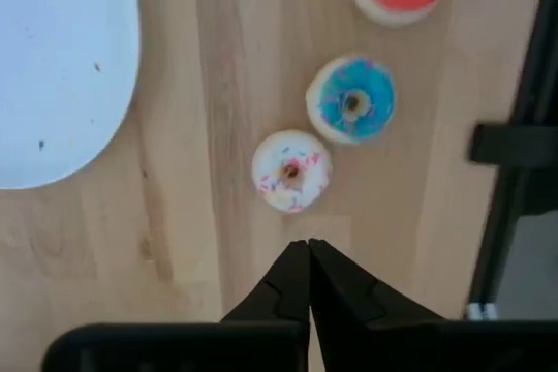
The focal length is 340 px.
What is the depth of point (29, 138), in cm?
21.3
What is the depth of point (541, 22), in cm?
18.1
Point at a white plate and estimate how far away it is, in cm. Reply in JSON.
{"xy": [39, 56], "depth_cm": 19.3}
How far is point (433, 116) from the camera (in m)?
0.202
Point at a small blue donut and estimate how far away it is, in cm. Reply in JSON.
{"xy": [351, 91], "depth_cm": 18.3}
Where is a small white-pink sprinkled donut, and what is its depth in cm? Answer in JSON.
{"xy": [292, 168], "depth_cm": 20.3}
